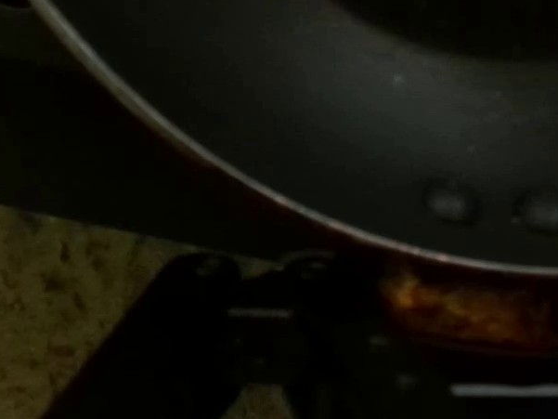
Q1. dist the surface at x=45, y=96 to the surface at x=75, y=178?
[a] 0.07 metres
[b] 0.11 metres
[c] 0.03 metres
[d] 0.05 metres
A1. [c]

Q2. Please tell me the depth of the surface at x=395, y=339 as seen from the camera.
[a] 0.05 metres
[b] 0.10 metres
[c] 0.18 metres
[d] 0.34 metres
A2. [b]

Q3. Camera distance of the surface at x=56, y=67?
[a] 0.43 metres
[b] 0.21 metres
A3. [b]

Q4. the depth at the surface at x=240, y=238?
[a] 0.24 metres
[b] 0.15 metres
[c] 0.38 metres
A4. [a]

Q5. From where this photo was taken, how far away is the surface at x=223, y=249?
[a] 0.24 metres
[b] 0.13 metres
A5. [a]

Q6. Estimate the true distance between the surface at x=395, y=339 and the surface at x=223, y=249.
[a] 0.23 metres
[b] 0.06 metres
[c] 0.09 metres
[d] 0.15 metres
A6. [d]

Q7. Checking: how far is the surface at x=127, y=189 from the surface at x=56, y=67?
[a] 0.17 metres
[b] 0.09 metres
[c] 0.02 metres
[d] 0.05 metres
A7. [d]

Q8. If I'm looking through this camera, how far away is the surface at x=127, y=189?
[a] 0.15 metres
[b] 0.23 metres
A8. [b]

